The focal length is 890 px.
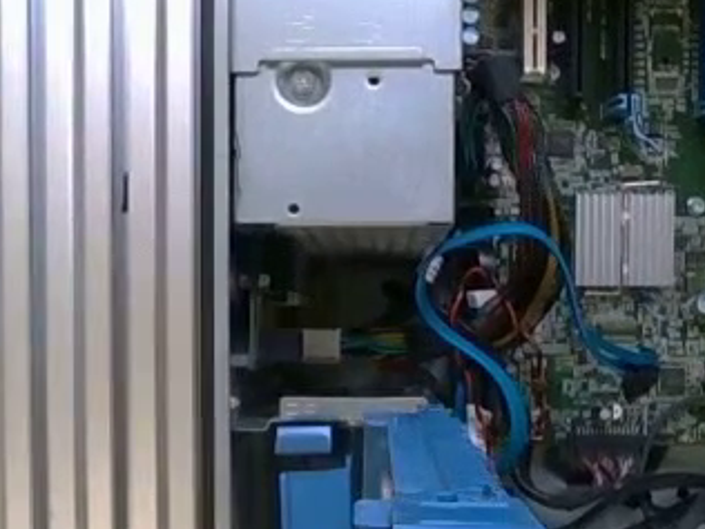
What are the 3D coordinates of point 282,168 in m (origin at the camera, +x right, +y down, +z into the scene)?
(-0.020, -0.027, 0.256)

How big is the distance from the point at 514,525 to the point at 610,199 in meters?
0.30

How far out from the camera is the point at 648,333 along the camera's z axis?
393 mm

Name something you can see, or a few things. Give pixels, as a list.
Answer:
- loose blue wire (512, 231)

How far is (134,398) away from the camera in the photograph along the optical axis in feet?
1.34

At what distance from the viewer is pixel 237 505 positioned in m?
0.26

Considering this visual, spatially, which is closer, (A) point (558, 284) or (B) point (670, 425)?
(A) point (558, 284)

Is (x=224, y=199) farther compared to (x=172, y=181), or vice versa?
(x=172, y=181)

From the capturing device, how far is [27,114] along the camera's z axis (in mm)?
420

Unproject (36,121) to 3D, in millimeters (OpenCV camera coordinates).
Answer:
(-147, -66, 423)

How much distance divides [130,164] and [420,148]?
207 mm

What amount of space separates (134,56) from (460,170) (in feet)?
0.54

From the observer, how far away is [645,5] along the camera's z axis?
0.40 meters

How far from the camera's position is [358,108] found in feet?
0.84

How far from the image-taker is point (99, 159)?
42.0cm

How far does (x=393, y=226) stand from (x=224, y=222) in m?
0.05

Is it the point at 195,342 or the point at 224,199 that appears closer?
the point at 224,199

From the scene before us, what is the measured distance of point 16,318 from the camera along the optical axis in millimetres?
412
